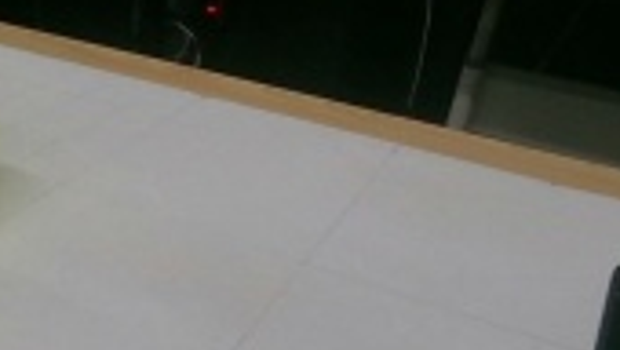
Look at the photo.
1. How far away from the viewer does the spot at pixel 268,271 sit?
I'd say 31.8 centimetres.
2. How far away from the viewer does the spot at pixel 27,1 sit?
I'd say 149.4 centimetres.
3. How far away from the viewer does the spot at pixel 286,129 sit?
I'd say 45.7 centimetres.
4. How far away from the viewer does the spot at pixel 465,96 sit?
I'd say 173.3 centimetres.
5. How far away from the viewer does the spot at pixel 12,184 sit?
I'd say 34.8 centimetres.
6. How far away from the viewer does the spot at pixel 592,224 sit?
I'd say 40.6 centimetres.
